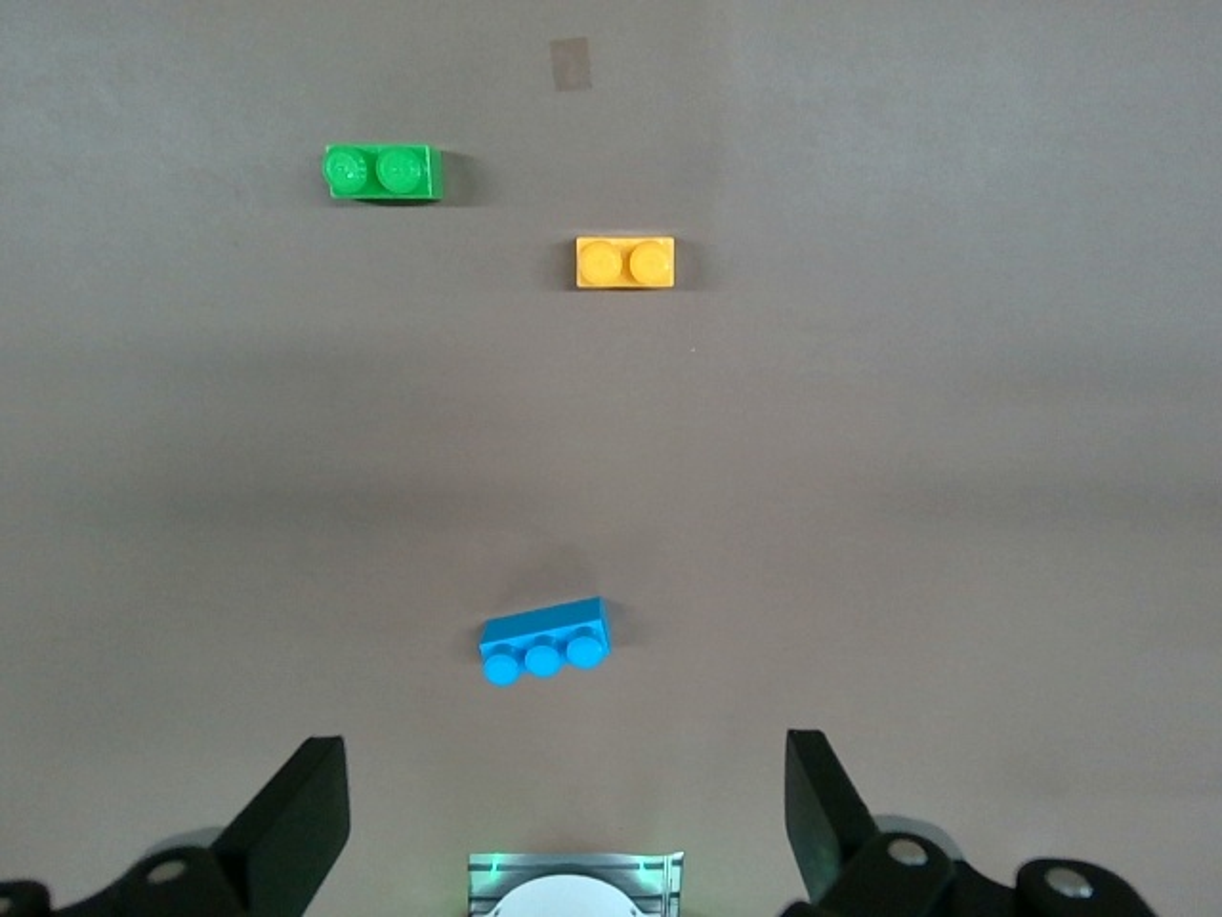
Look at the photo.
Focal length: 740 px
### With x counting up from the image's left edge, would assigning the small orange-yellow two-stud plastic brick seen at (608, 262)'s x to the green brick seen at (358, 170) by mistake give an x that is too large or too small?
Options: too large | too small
too large

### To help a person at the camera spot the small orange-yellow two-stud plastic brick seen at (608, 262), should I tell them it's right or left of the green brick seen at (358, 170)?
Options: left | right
right

